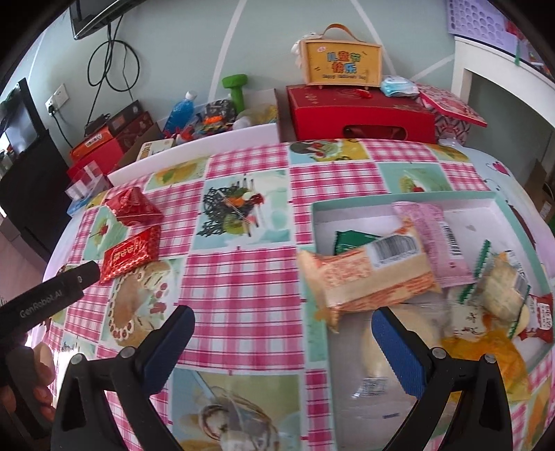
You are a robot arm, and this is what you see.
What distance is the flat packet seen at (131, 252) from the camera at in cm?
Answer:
23.4
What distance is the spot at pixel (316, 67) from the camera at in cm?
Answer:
38.6
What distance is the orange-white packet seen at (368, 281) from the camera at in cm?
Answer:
12.7
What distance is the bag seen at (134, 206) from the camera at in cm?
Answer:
23.4
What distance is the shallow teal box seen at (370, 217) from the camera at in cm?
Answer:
22.5
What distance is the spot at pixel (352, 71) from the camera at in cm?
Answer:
38.7
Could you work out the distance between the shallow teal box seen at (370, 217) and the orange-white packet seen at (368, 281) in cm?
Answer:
12.0
